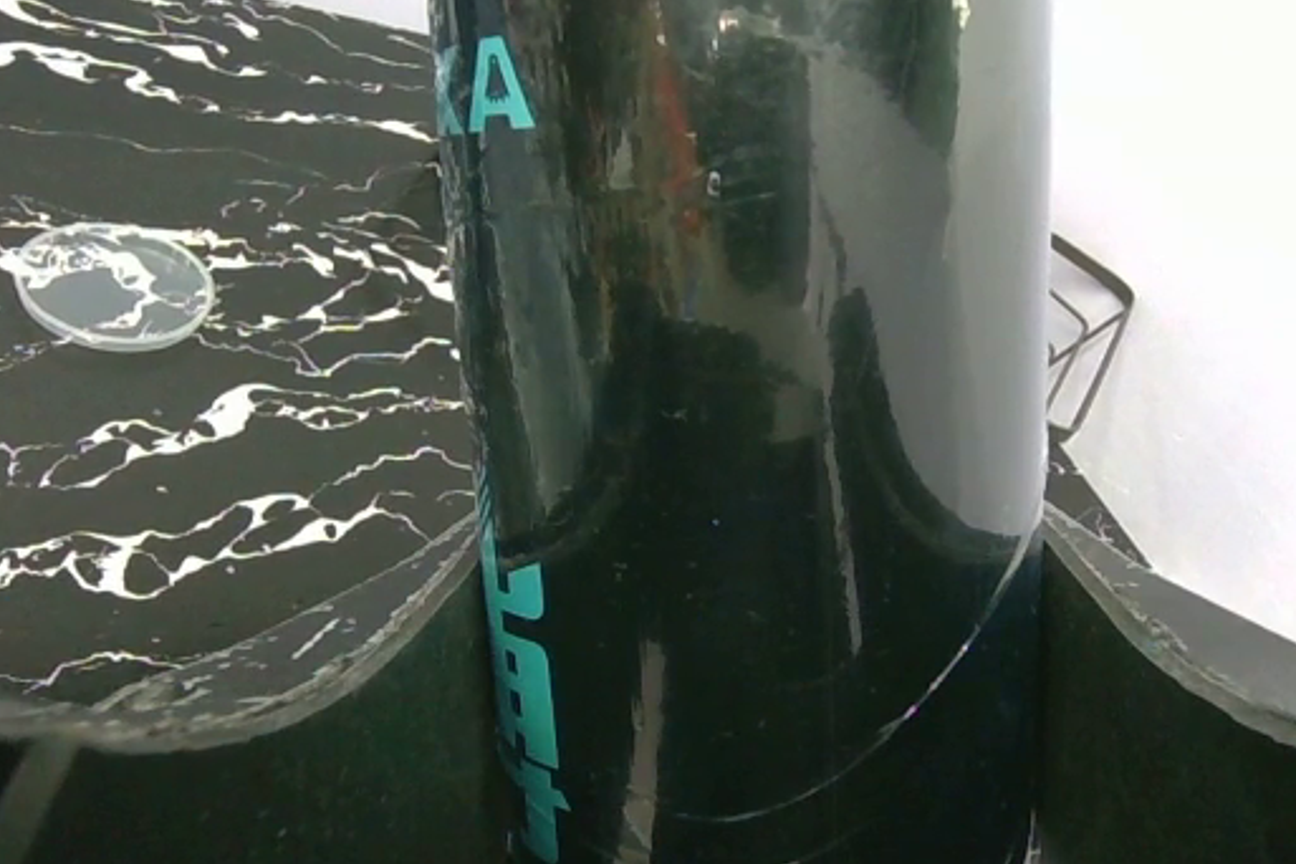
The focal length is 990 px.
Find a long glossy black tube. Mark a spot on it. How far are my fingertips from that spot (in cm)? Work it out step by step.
Where the fingertips would meet: at (776, 519), depth ≈ 14.9 cm
Long glossy black tube: at (741, 1), depth ≈ 8.0 cm
Forward = object depth - fingertip depth = 8.0 - 14.9 = -6.9 cm
Right of the fingertips ≈ -0.2 cm
Down from the fingertips ≈ -5.1 cm
Distance = √(forward² + right² + down²) = √((-6.9)² + (-0.2)² + (-5.1)²) = 8.6 cm
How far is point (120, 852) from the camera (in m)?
0.045
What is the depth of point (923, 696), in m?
0.094
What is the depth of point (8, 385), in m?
0.343
